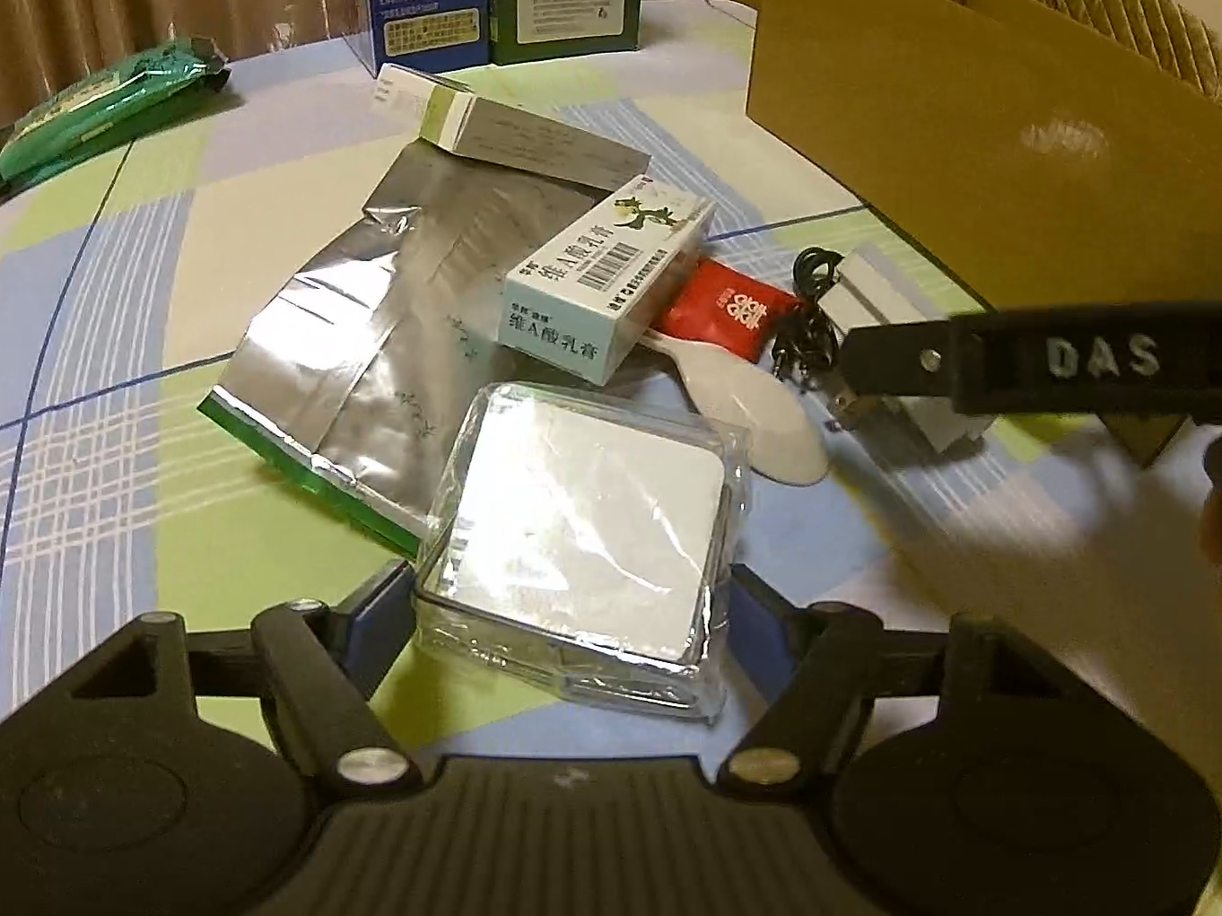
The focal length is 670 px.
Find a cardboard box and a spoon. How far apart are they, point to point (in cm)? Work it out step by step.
Cardboard box: at (592, 291), depth: about 19.9 cm
Spoon: at (732, 392), depth: about 20.8 cm
Difference in the image plane: about 5.4 cm
Depth difference = 20.8 - 19.9 = 0.9 cm
Distance = sqrt(difference in the image plane^2 + depth difference^2) = sqrt(5.4^2 + 0.9^2) = 5.5 cm
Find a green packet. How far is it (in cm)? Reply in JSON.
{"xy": [138, 96], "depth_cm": 36.3}
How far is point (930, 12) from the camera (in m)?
0.232
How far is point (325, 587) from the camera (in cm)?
17.3
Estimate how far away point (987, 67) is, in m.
0.218
